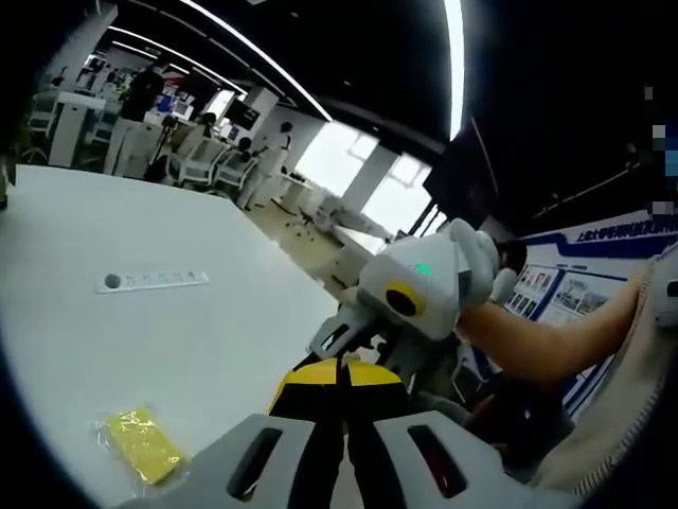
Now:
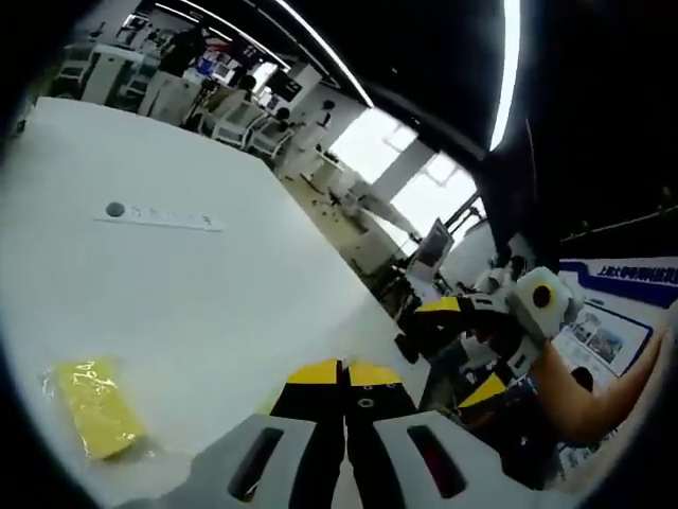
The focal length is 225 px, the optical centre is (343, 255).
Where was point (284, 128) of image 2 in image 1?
[247, 158]
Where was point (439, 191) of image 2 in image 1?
[407, 192]
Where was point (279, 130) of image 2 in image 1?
[242, 161]
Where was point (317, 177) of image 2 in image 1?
[286, 199]
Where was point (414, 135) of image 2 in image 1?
[375, 141]
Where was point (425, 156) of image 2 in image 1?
[389, 160]
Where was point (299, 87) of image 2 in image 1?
[257, 114]
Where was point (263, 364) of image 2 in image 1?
[262, 389]
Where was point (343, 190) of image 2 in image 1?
[313, 208]
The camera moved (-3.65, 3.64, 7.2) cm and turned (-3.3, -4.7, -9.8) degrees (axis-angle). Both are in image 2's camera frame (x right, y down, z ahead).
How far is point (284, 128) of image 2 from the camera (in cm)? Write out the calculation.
In image 1: (247, 158)
Lens distortion: too large to triangulate
Estimated depth ≈ 264.1 cm
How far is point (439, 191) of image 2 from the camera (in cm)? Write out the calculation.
In image 1: (407, 192)
Lens distortion: too large to triangulate
Estimated depth ≈ 441.8 cm
